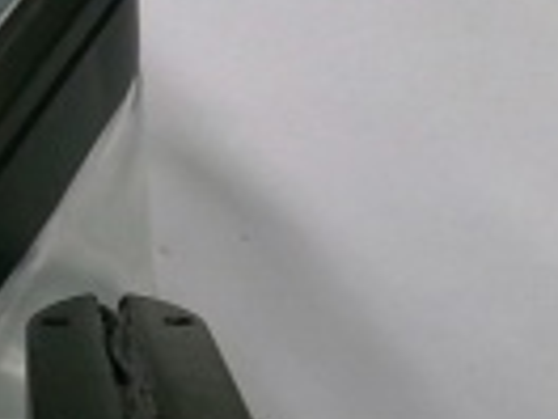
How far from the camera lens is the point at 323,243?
0.179 metres

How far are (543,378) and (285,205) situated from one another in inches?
2.12

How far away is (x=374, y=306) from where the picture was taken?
0.171m

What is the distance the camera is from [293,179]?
0.616 ft

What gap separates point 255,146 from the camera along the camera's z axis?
193 mm

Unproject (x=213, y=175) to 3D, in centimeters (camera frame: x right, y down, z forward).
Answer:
(-1.3, -0.7, 18.7)

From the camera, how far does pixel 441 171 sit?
19.1 cm

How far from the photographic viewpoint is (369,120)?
198 millimetres

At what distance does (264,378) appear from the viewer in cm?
16.0

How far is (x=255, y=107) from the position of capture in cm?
19.9

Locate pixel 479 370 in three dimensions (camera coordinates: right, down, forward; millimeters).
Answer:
(32, 27, 165)

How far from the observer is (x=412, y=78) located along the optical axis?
20.6cm

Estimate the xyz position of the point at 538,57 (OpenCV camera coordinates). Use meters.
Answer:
(0.050, -0.030, 0.211)
